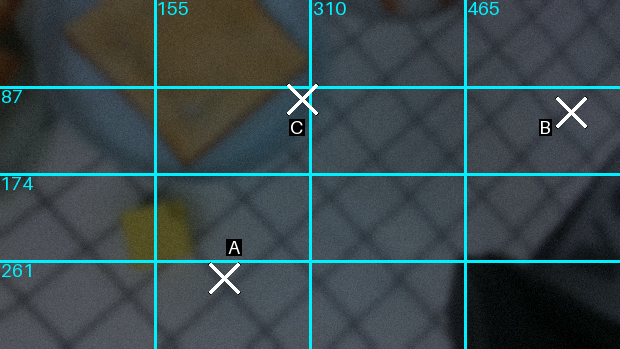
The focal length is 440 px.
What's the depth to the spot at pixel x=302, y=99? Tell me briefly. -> 32.1 centimeters, roughly.
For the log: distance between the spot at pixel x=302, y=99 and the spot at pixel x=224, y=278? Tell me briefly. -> Just about 13.9 centimeters.
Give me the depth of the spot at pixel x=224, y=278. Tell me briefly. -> Somewhere near 30.1 centimeters.
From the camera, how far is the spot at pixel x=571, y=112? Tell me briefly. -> Roughly 37.6 centimeters from the viewpoint.
